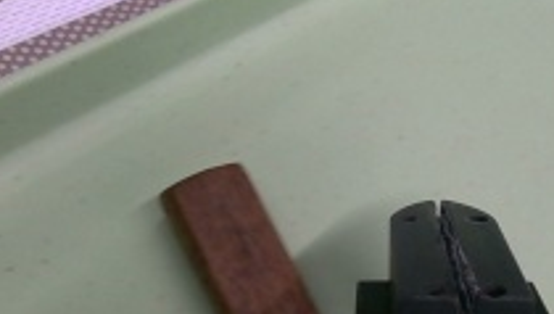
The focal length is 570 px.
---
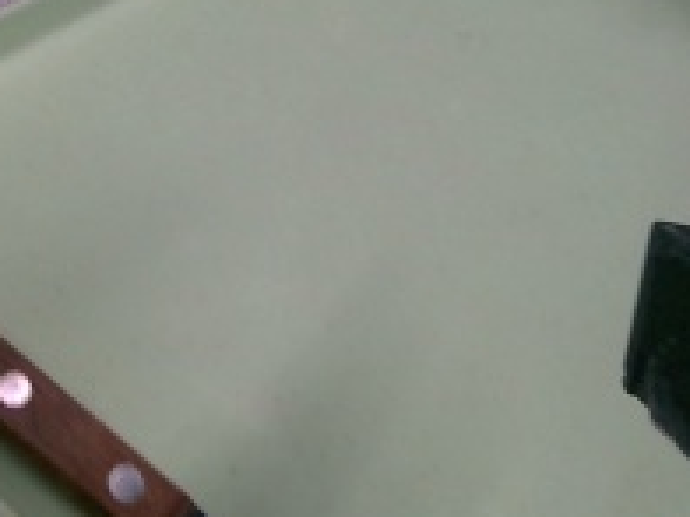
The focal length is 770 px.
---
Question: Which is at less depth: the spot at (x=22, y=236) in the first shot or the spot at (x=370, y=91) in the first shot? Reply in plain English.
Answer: The spot at (x=22, y=236) in the first shot, I think.

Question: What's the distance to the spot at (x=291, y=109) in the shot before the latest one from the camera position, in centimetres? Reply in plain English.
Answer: Close to 13.1 centimetres.

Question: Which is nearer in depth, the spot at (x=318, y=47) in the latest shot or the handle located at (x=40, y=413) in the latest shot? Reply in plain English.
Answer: That would be the handle located at (x=40, y=413) in the latest shot.

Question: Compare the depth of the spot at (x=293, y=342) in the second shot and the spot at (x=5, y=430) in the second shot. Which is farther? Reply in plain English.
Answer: That would be the spot at (x=293, y=342) in the second shot.

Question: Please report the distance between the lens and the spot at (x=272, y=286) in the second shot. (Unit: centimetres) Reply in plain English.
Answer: I'd estimate 18.4 centimetres.

